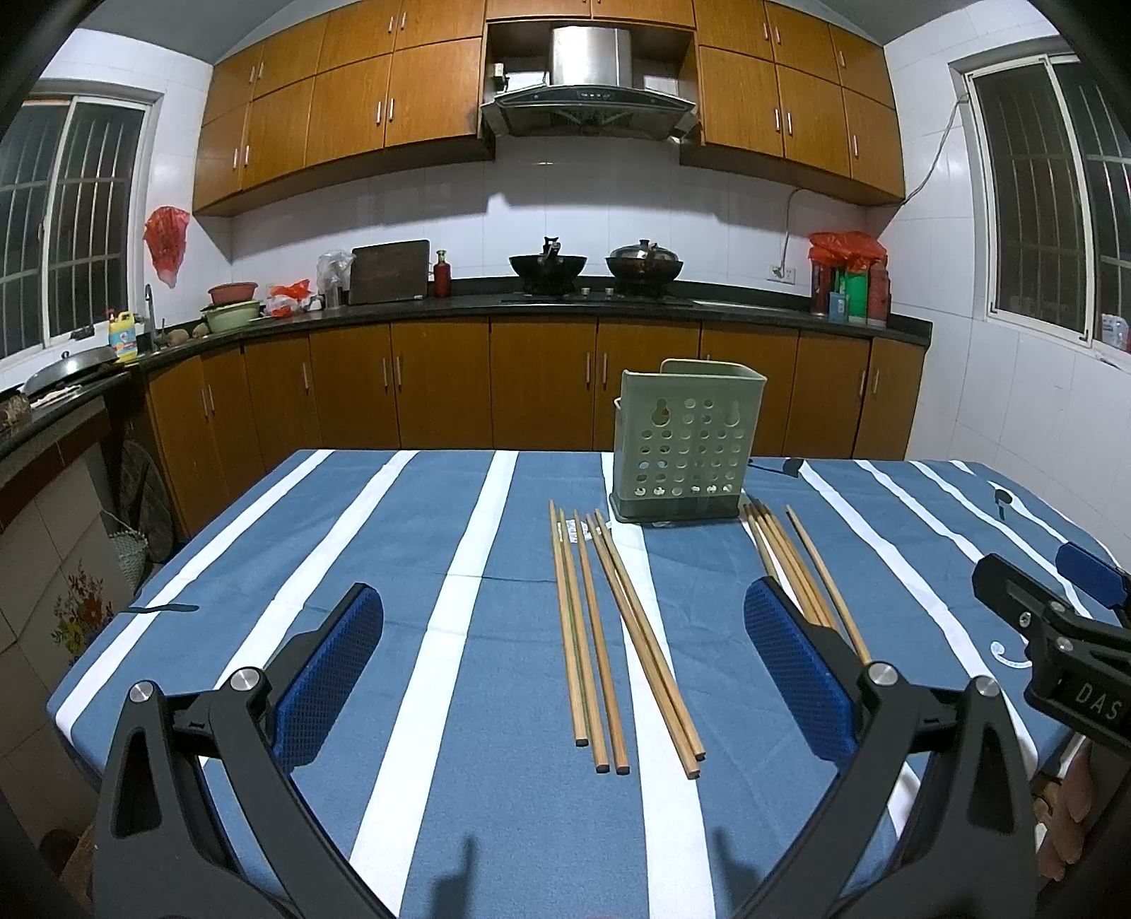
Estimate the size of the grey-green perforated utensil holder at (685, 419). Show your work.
Physical size ≈ 15.8 cm
Opposite edges: (684, 519), (691, 360)
Size in the image = √((691 - 684)² + (519 - 360)²) = 159 px
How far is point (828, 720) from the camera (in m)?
0.065
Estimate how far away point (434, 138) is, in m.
1.382
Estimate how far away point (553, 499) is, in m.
0.455
